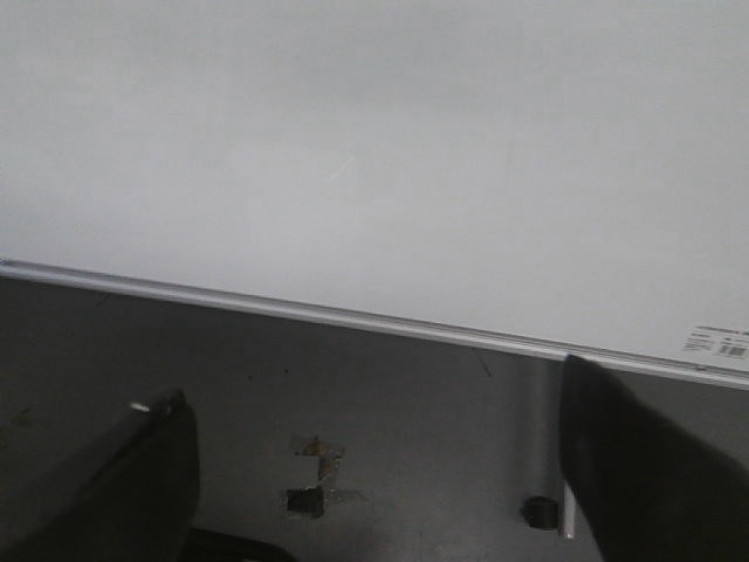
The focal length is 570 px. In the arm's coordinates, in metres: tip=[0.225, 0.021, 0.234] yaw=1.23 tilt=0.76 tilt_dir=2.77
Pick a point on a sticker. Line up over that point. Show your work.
Sticker: at (716, 342)
Where the gripper would land: (368, 502)
Gap right in the picture ≈ 0.241 m
Gap up in the picture ≈ 0.091 m
Picture right, in the arm's axes = (cos(yaw), sin(yaw)) = (cos(1.23), sin(1.23)) = (0.334, 0.942)
Picture up, in the arm's axes = (-sin(yaw), cos(yaw)) = (-0.942, 0.334)
Move = gap right × picture right + gap up × picture up = 0.241 × (0.334, 0.942) + 0.091 × (-0.942, 0.334) = (-0.005, 0.257) m
Target = tip + move = (0.225, 0.021) + (-0.005, 0.257) = (0.220, 0.278) m
Distance to move = √((-0.005)² + 0.257²) = 0.257 m
Already lined up (within 0.02 m)? 0.257 ≥ 0.02, so no
